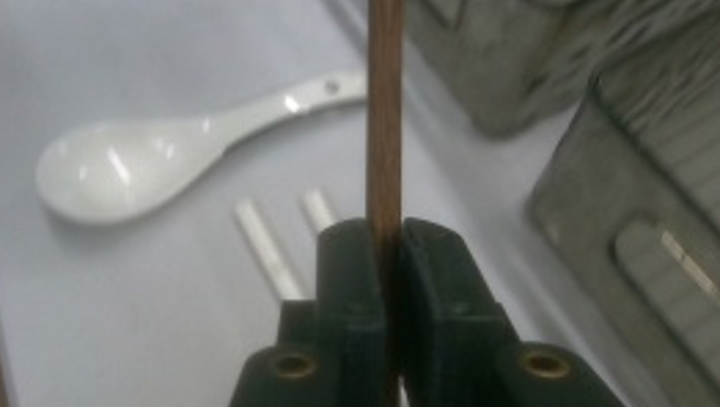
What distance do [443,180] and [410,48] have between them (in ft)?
0.21

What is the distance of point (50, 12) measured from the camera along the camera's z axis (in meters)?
0.27

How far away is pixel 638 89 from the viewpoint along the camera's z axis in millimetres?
197

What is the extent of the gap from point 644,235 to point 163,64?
19.8 cm

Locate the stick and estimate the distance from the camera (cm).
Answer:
(383, 61), 10.3 cm

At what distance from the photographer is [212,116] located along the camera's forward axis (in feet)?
0.76

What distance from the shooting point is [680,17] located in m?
0.23

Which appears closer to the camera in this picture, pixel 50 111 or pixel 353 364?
pixel 353 364

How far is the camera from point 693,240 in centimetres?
15.2

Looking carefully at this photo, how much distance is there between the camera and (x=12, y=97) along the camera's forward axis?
248 mm

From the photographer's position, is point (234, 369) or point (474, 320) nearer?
point (474, 320)

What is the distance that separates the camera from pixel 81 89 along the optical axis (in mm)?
251

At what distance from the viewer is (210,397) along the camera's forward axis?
20.0cm

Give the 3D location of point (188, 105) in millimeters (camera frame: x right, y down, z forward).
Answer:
(-72, -41, 248)

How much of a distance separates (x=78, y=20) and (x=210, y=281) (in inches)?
5.55

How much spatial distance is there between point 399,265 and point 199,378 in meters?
0.13

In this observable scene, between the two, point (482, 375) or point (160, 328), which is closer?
point (482, 375)

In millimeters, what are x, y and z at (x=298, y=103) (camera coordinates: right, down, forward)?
(-24, -39, 235)
